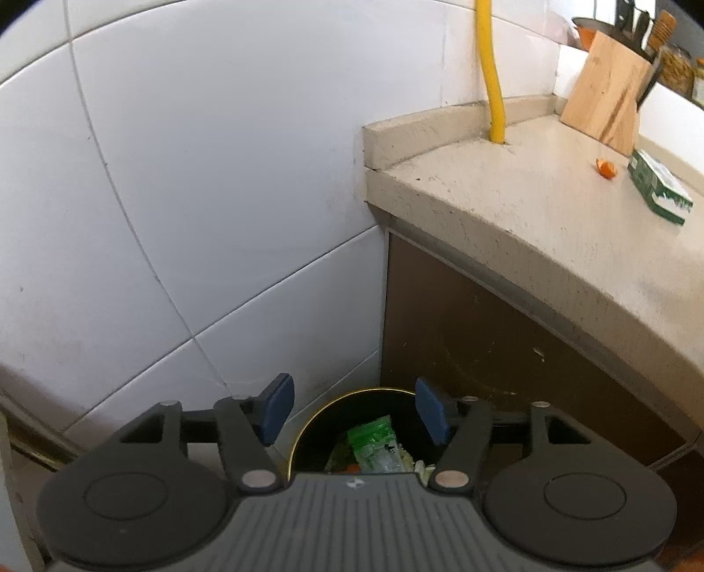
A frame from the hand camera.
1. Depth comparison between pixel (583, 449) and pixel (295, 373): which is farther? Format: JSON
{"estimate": "pixel (295, 373)"}
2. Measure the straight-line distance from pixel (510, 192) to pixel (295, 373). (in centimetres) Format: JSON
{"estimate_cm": 31.1}
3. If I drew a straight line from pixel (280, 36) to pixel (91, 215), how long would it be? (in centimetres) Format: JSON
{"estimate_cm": 16.7}
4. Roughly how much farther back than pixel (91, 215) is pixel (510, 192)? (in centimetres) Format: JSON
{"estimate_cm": 11.1}
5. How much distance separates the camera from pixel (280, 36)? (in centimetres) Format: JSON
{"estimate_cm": 16.2}
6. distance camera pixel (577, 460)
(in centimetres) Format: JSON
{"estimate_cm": 5.4}
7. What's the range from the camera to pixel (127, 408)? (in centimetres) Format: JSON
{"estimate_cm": 22.8}
